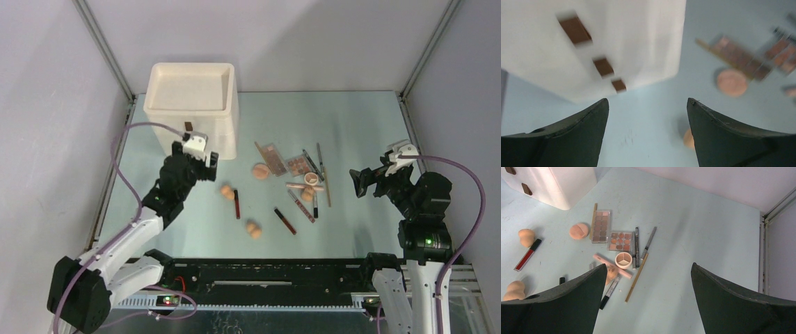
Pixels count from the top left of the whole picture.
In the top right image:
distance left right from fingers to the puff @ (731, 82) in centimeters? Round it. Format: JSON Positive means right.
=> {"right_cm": 17}
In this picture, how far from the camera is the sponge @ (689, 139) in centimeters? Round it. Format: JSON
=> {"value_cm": 26}
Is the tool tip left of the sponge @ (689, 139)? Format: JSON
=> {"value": true}
